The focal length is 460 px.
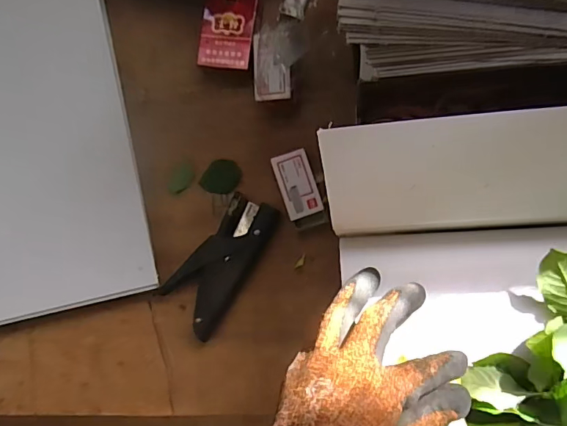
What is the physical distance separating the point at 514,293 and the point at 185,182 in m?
0.36

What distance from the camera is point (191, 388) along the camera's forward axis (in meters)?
0.50

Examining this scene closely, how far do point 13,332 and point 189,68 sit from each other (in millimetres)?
357

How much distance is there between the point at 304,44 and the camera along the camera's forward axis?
492mm

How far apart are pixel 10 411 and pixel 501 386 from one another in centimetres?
53.5

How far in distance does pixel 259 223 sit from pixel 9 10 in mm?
401

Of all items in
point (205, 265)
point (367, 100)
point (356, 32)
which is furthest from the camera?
point (205, 265)

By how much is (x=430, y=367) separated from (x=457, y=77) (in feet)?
0.90

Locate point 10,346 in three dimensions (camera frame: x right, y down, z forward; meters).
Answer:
(-0.308, 0.155, 0.549)

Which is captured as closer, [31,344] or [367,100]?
[367,100]

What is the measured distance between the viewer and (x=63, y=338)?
540 millimetres

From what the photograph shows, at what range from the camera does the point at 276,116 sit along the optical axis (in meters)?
0.50

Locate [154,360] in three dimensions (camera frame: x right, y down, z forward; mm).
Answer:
(-139, 164, 506)

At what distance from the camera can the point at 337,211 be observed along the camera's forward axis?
0.979ft

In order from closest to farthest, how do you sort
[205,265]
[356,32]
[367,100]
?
[356,32] < [367,100] < [205,265]

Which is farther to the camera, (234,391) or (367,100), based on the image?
(234,391)

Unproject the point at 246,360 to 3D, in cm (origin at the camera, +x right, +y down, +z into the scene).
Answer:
(-3.8, 15.8, 48.0)

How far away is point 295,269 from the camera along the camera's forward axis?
1.578ft

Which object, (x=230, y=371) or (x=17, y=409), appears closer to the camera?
(x=230, y=371)

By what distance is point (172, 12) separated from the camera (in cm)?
54.5

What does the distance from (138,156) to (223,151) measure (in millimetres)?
97

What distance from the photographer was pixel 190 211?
0.52 m

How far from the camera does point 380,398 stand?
9.39 inches
